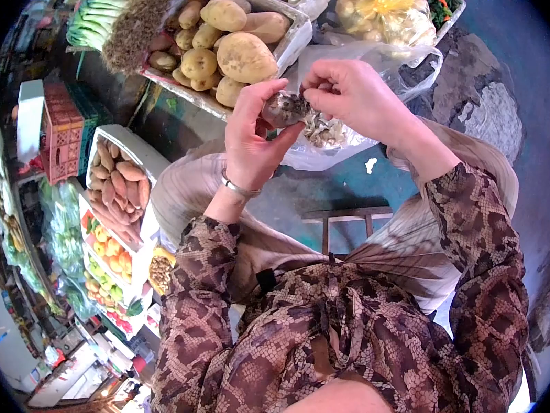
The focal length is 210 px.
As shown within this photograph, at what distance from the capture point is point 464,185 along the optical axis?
0.146 m

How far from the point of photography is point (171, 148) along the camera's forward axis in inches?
33.49

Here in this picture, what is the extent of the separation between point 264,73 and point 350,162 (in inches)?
16.73

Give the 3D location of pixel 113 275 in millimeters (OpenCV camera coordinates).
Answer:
(-882, 370, 854)

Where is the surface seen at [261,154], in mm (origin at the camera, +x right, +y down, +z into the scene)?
(-15, -59, 233)

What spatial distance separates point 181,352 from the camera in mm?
192

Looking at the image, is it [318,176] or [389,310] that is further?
[318,176]

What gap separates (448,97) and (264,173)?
70.6cm

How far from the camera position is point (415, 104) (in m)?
0.473

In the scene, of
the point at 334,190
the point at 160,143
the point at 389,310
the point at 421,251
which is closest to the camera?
the point at 389,310

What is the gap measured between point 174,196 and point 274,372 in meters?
0.282

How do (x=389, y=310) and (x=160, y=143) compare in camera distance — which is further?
(x=160, y=143)

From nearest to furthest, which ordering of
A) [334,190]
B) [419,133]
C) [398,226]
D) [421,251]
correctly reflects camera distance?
1. [419,133]
2. [421,251]
3. [398,226]
4. [334,190]

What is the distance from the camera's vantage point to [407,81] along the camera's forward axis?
1.625ft

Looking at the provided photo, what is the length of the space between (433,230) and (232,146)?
0.989ft

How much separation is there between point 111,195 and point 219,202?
563 millimetres

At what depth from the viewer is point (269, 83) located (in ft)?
0.686

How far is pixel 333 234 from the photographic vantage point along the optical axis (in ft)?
2.392

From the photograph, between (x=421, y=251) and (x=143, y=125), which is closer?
(x=421, y=251)

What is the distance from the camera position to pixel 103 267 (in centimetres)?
84.3

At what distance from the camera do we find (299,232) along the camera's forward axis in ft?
2.538

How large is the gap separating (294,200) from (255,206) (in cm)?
15.3

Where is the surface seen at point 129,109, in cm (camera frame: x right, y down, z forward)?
(-72.2, -48.0, 78.2)
